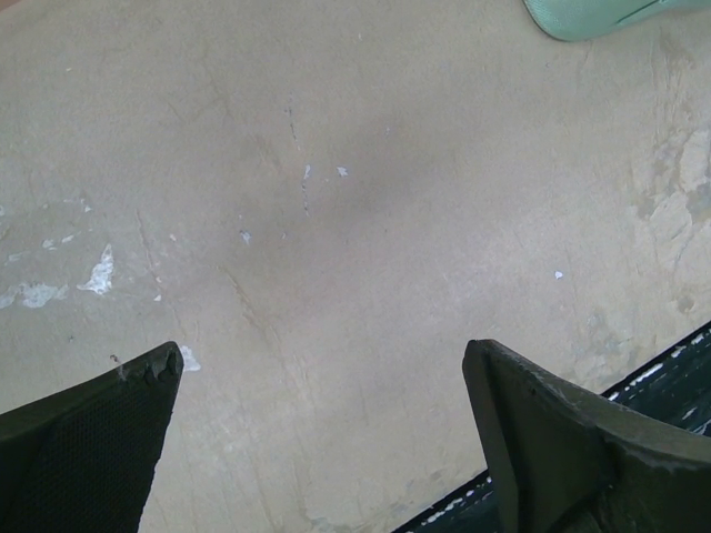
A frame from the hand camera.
- the surface at column 101, row 100/the surface at column 690, row 118 closer to camera: the surface at column 101, row 100
- depth at the surface at column 279, row 482: 31 cm
- nearer of the surface at column 3, row 409 and the surface at column 581, row 430: the surface at column 581, row 430
- the surface at column 339, row 101 camera range: 29 cm
- the surface at column 473, row 58 distance to camera: 30 cm
